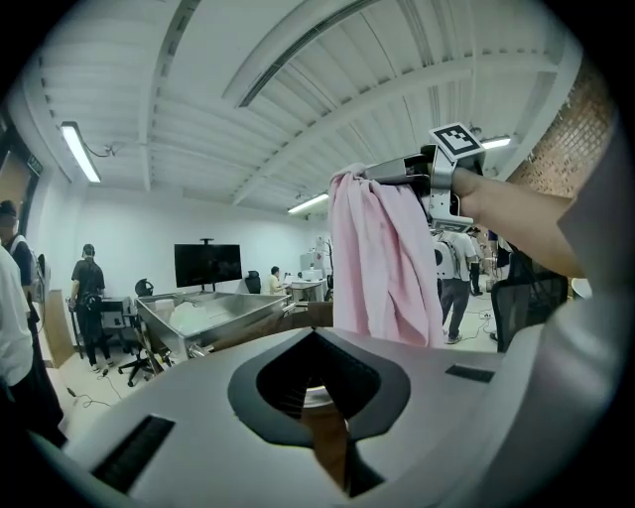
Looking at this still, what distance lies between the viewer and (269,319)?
0.43 m

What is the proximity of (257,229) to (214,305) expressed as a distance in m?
3.30

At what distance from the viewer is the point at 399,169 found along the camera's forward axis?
0.564 ft

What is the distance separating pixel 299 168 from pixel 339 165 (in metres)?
0.74

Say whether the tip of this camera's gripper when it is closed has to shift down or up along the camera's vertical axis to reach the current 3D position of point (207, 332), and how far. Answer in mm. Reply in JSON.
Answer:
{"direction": "down", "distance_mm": 134}

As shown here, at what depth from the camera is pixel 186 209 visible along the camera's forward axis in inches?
93.38

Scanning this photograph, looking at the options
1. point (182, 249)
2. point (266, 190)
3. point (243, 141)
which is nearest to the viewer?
point (243, 141)

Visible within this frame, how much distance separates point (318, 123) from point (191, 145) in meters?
1.73

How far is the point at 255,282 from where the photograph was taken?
3.17 meters

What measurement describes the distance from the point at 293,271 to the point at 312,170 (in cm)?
280.2

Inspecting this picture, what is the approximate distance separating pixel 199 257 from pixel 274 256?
1.94 meters

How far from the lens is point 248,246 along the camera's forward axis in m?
3.38

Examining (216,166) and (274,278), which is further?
(274,278)

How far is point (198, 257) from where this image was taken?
7.147 ft

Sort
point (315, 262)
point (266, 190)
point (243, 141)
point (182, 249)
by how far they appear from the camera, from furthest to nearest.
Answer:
point (315, 262) → point (266, 190) → point (182, 249) → point (243, 141)

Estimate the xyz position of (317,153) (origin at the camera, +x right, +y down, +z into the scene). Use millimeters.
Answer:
(41, -1544, 2133)

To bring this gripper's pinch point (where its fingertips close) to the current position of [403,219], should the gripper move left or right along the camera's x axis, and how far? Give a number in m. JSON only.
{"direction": "right", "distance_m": 0.103}

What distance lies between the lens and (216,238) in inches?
111.57

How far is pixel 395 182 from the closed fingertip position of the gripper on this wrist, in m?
0.19

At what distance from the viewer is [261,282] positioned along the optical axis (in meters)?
3.51

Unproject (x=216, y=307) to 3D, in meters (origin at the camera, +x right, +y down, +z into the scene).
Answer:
(-0.458, 0.263, 0.601)

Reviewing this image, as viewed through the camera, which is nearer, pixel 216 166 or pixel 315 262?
pixel 216 166

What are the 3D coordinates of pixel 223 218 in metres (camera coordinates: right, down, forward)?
(-2.032, -0.708, 2.993)

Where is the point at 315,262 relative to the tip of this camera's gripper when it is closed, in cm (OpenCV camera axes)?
(-1.9, 27.2, 398.4)

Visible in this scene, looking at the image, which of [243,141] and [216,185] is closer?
[243,141]

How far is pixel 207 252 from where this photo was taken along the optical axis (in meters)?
2.31

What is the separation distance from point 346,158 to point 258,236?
2677 mm
